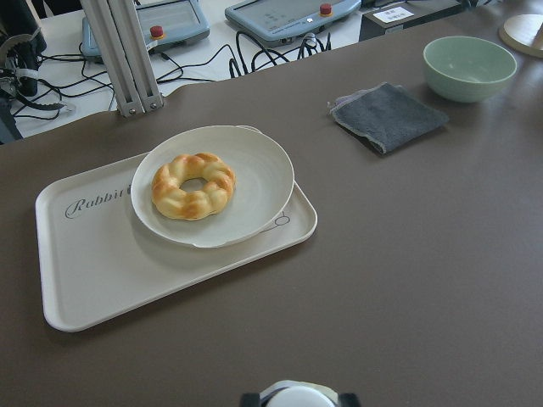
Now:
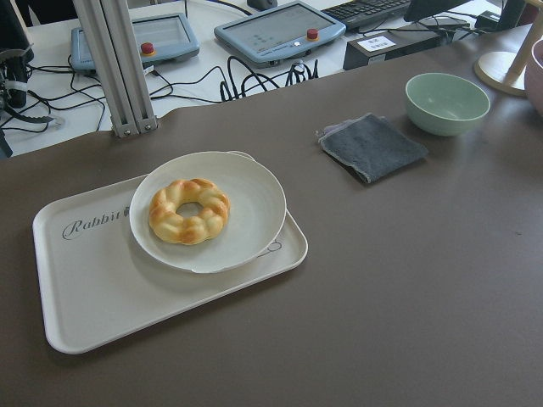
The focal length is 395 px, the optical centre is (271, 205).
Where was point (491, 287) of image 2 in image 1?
[521, 259]
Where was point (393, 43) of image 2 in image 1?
[411, 13]
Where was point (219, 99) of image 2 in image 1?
[228, 77]
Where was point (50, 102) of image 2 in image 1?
[61, 89]
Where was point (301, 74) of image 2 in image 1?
[313, 48]
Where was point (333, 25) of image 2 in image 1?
[348, 0]
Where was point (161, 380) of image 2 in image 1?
[161, 358]
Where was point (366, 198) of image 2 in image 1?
[382, 169]
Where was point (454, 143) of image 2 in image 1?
[478, 110]
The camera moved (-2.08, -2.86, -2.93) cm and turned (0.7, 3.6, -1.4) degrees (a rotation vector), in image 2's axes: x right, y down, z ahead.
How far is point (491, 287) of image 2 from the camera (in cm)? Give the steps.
In image 1: (521, 259)
Lens distortion: small
Without the rotation = (521, 259) rotated by (-0.7, -3.6, 1.4) degrees = (487, 267)
Shift in y = 267 - 287 = -20 px
Pixels from centre = 267 - 205 = 62 px
Depth = (focal length * move down - pixels from centre * move ahead) / shift = (395 * (-2.86) - 62 * (-2.93)) / (-20) = (-1129.7 - (-181.66)) / (-20) = -948.04 / (-20) = 47.4 cm
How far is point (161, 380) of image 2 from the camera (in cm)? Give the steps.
In image 1: (161, 358)
Lens distortion: small
Without the rotation = (161, 358) rotated by (-0.7, -3.6, 1.4) degrees = (129, 364)
Shift in x = 129 - 161 = -32 px
Pixels from centre = 129 - 271 = -142 px
Depth = (focal length * move right - pixels from centre * move ahead) / shift = (395 * (-2.08) - (-142) * (-2.93)) / (-32) = (-821.6 - 416.06) / (-32) = -1237.66 / (-32) = 38.7 cm
